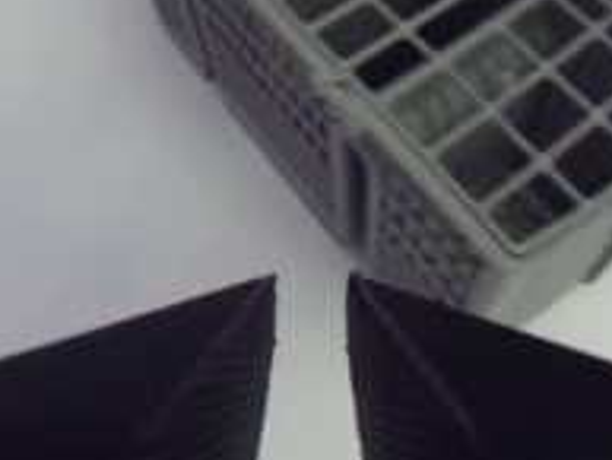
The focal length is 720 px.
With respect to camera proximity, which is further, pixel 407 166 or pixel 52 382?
pixel 407 166

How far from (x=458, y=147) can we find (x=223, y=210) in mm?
148

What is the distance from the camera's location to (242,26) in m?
0.212

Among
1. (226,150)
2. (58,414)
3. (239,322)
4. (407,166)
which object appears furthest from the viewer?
(226,150)

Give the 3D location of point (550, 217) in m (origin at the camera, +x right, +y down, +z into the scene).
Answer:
(0.053, -0.002, 0.151)

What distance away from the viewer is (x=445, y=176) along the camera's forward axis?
0.152 meters

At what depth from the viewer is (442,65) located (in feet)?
0.529

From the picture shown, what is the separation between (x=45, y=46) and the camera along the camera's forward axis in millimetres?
329

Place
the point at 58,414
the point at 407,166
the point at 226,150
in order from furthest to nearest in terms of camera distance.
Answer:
1. the point at 226,150
2. the point at 407,166
3. the point at 58,414

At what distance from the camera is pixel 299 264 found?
0.905 ft

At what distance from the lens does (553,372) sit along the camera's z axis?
0.208 feet

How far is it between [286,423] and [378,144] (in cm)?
12.9

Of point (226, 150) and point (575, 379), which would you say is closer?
point (575, 379)

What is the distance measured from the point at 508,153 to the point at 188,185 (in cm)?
16.3

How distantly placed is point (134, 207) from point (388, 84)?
150mm

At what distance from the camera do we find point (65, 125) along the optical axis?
31.0 centimetres

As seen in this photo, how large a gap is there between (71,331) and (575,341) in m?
0.190

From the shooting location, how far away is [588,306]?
10.21 inches

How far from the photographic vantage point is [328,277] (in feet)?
0.896

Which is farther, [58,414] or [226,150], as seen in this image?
[226,150]

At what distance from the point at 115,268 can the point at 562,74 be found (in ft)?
0.617

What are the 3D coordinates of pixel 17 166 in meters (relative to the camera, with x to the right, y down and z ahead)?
(-0.128, -0.025, 0.302)

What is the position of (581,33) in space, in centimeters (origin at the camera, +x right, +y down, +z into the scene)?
(6.8, -4.7, 16.4)
